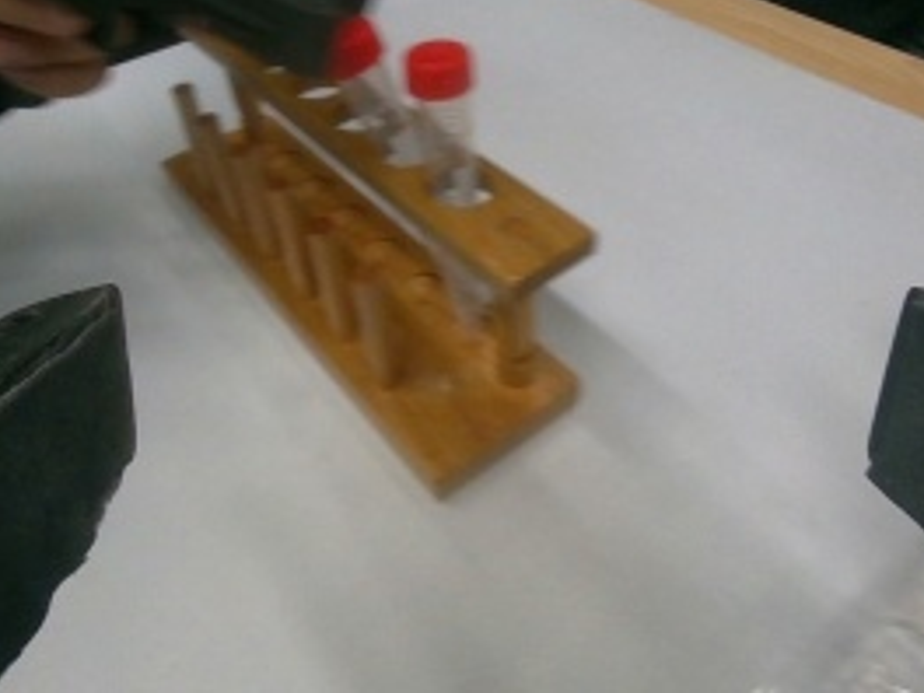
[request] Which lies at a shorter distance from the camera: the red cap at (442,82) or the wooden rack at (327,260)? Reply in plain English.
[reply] In the depth comparison of the red cap at (442,82) and the wooden rack at (327,260), the closer one is the red cap.
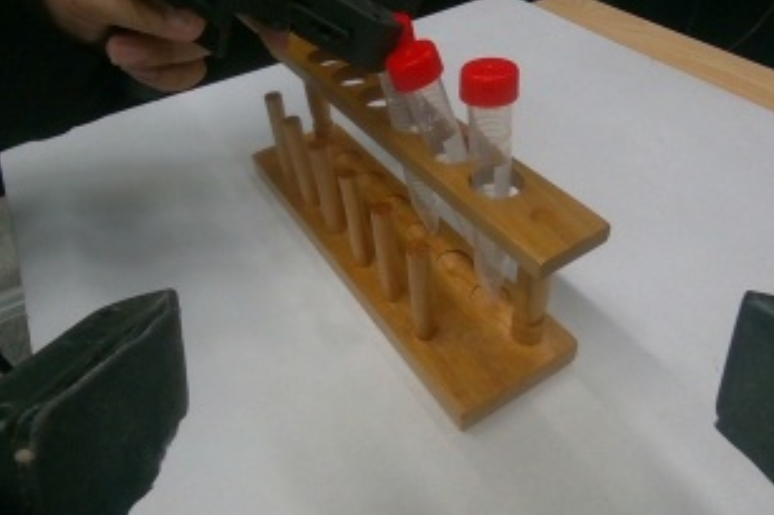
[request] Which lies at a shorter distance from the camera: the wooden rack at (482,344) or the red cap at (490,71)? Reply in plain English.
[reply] In the depth comparison of the wooden rack at (482,344) and the red cap at (490,71), the closer one is the red cap.
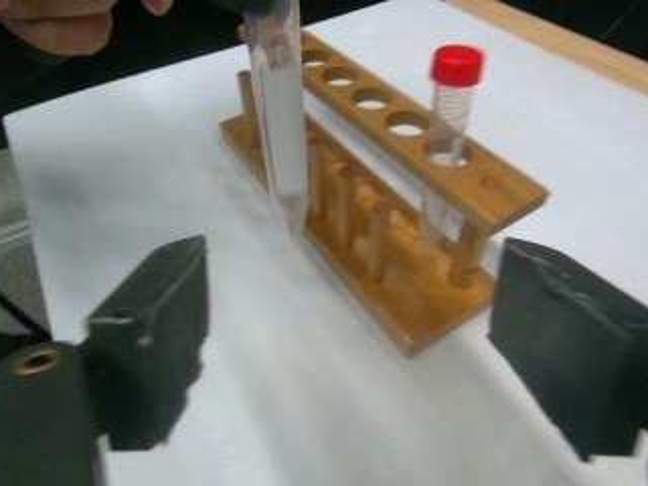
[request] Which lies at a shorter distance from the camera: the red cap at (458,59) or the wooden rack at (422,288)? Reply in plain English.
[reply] In the depth comparison of the red cap at (458,59) and the wooden rack at (422,288), the closer one is the red cap.
